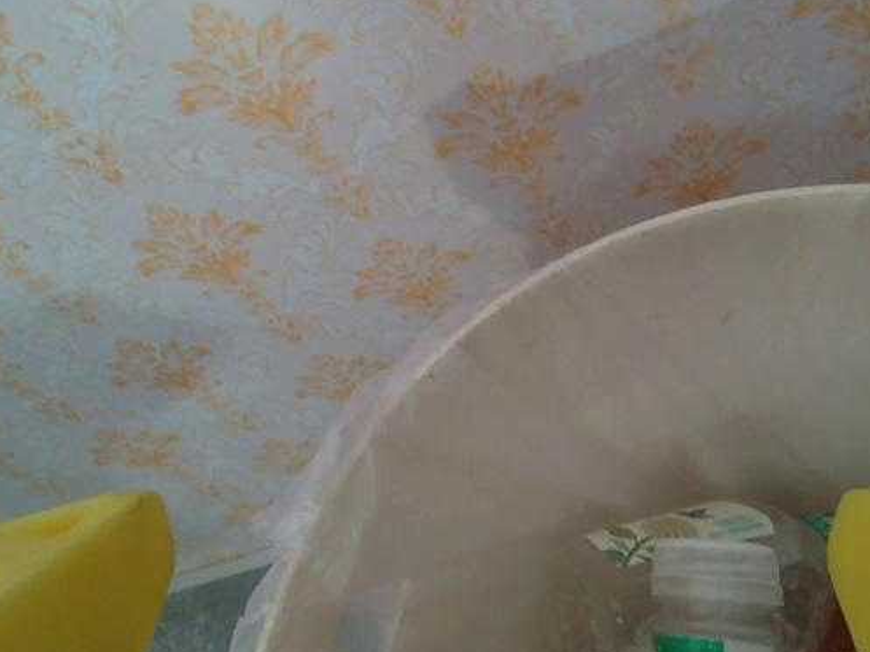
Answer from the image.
(1) Which side of centre, right or left, is the only one the part of the bin at (x=799, y=347) is absent from?
Solution: left
(2) Poking the bin at (x=799, y=347) so it moves toward the image's vertical centre line: right or left side?
Solution: right
(3) Where should a text box go to avoid covering the bottle at (x=709, y=630), left or right?
Solution: left
